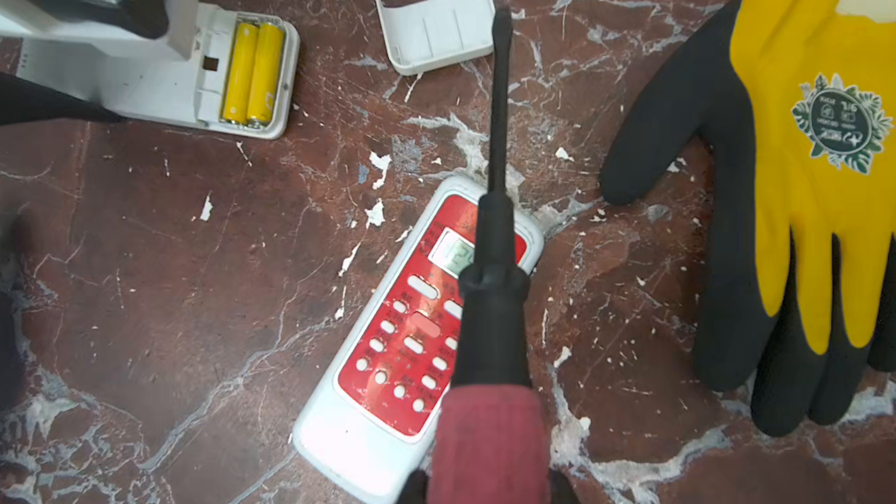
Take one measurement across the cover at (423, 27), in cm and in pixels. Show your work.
Physical size ~ 5.7 cm
Endpoints: (384, 39), (495, 8)
Apparent size = sqrt((495 - 384)**2 + (39 - 8)**2) = 115 px
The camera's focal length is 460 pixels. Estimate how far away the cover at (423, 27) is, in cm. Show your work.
Distance from the camera = focal length * physical size / apparent size = 460 * 5.7 / 115 = 22.8 cm
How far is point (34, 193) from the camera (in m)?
0.227
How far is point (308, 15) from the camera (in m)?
0.234
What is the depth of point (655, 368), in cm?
21.1
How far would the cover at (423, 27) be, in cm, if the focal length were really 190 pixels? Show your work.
Distance from the camera = focal length * physical size / apparent size = 190 * 5.7 / 115 = 9.4 cm
